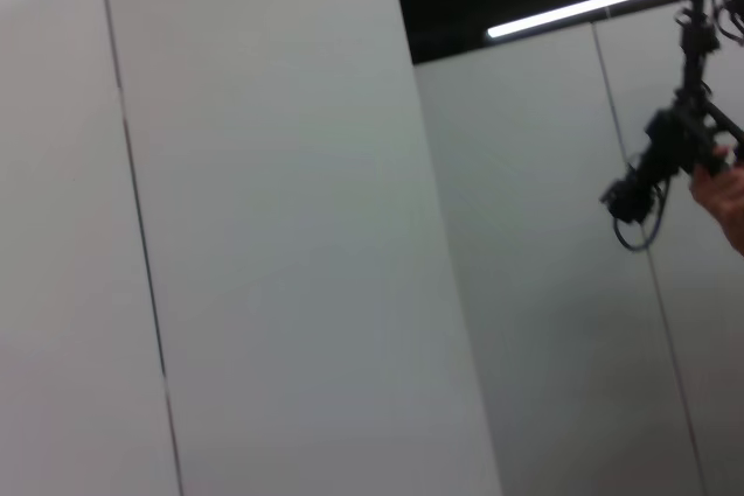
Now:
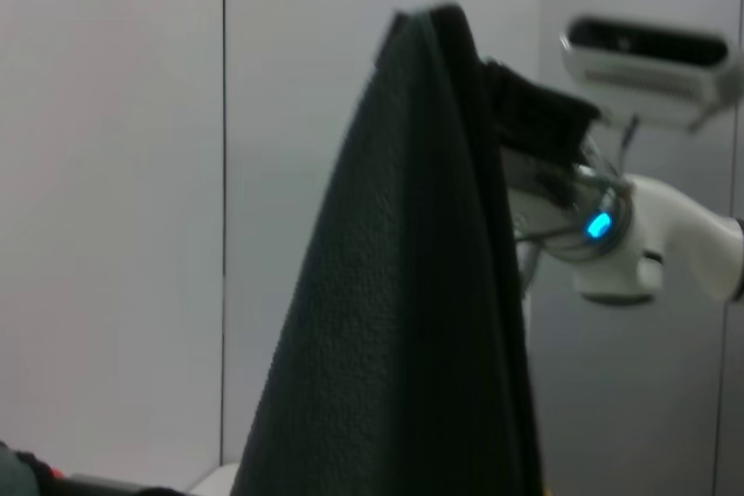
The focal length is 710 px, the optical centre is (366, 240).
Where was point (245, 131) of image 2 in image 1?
[197, 438]
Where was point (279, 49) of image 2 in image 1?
[217, 350]
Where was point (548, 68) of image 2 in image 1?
[470, 268]
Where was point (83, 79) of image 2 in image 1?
[28, 468]
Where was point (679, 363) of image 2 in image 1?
out of view
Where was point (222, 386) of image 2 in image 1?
out of view
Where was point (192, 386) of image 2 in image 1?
out of view
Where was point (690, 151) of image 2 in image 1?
[621, 316]
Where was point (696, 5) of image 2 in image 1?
[587, 185]
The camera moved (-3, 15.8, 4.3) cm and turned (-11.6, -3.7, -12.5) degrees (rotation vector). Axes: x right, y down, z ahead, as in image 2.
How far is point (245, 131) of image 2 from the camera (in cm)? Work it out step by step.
Match in image 1: (197, 438)
Lens distortion: small
Corrected for the turn = (197, 438) rotated by (11.6, 3.7, 12.5) degrees = (227, 255)
Parallax in y = 255 - 131 = 124 px
Pixels from centre = 255 - 240 = 15 px
Depth = (focal length * move down - pixels from centre * move ahead) / parallax = (710 * 15.8 - 15 * 4.3) / 124 = (11218 - 64.5) / 124 = 11153.5 / 124 = 89.9 cm
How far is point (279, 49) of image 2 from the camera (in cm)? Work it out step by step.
Match in image 1: (217, 350)
Lens distortion: small
Corrected for the turn = (217, 350) rotated by (11.6, 3.7, 12.5) degrees = (261, 177)
Parallax in y = 177 - 49 = 128 px
Pixels from centre = 177 - 240 = -63 px
Depth = (focal length * move down - pixels from centre * move ahead) / parallax = (710 * 15.8 - (-63) * 4.3) / 128 = (11218 - (-270.9)) / 128 = 11488.9 / 128 = 89.8 cm
